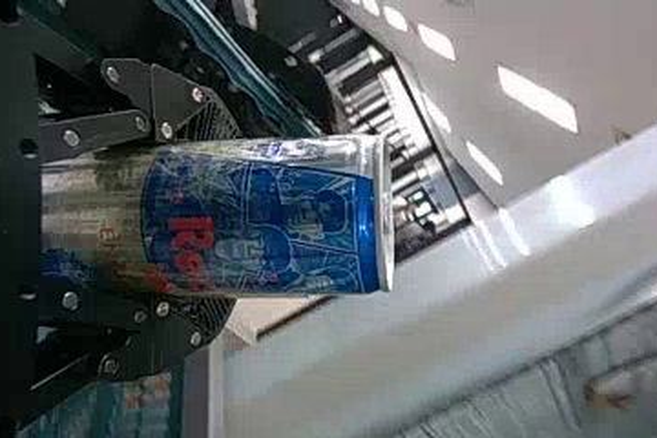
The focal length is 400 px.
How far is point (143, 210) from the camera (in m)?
0.119
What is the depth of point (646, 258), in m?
0.215
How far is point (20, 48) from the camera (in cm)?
8.2
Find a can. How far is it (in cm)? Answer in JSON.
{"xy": [229, 216], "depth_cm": 11.4}
